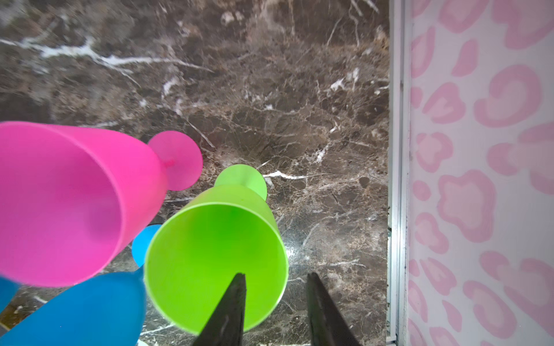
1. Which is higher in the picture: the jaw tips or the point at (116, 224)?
the point at (116, 224)
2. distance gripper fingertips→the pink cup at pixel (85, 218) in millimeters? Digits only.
154
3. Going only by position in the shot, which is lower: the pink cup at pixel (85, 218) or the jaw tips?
the jaw tips
